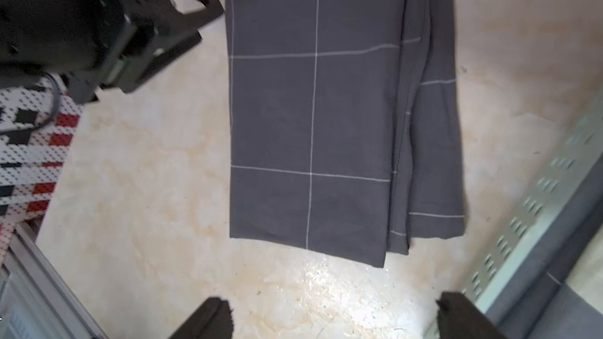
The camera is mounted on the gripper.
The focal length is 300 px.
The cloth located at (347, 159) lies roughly 0.154 m from the fingertips.
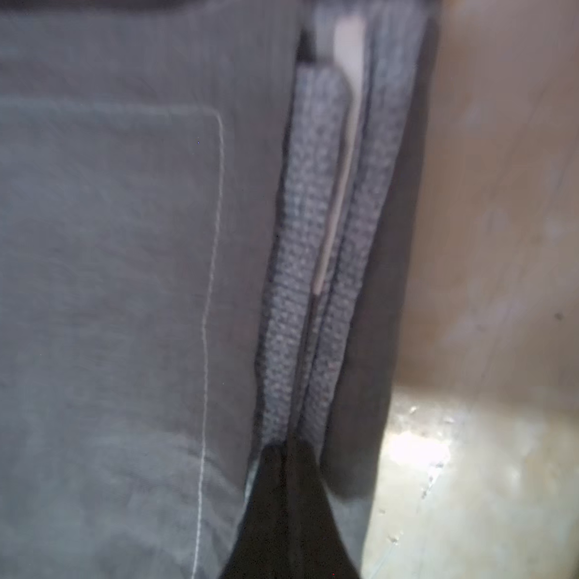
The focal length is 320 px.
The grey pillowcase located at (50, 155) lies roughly 0.103 m from the fingertips.
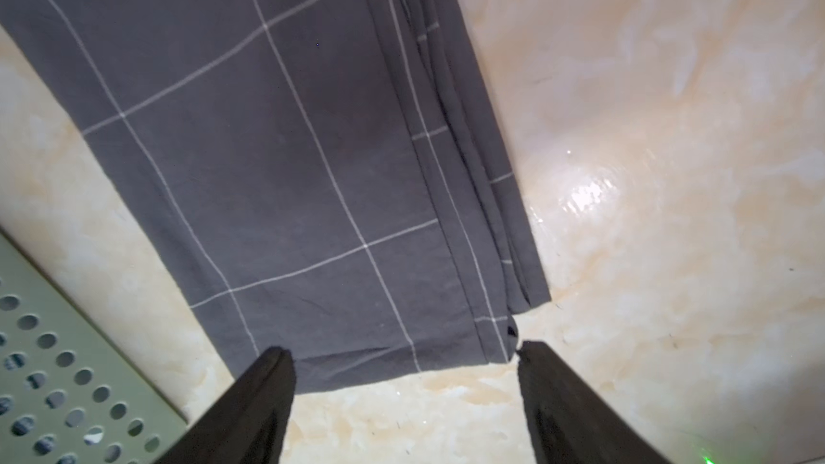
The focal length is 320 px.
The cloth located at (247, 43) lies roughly 0.138 m from the fingertips.
